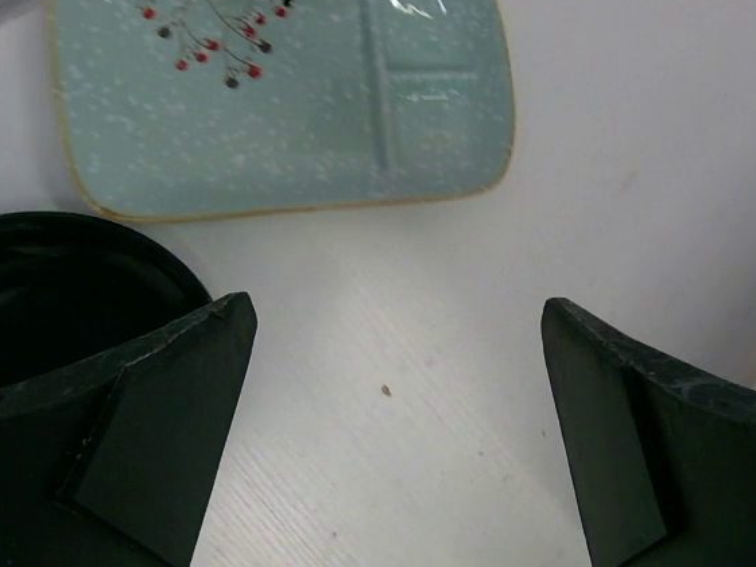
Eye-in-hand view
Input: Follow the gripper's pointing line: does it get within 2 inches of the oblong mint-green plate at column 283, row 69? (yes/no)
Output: No.
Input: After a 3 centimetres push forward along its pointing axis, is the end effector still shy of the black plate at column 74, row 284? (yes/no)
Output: Yes.
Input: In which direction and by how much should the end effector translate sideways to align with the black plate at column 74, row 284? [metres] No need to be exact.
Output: left by 0.15
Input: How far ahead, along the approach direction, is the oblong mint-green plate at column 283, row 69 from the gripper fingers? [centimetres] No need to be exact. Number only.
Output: 16
